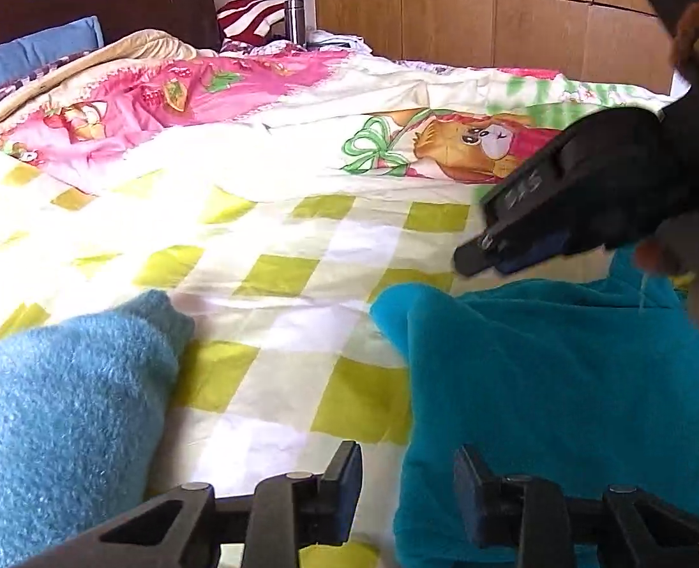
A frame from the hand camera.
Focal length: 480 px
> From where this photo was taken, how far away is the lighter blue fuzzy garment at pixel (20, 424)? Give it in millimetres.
Close to 175 millimetres.
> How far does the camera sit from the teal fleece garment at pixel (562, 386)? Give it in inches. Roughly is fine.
Roughly 9 inches from the viewpoint.
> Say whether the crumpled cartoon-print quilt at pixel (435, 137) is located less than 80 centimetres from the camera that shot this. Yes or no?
yes
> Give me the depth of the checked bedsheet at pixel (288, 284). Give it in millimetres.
Depth: 363 millimetres.
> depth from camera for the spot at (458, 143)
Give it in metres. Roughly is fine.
The depth is 0.50 metres.
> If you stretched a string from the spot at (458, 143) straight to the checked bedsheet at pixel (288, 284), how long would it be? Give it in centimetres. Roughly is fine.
Around 27 centimetres, point to point.
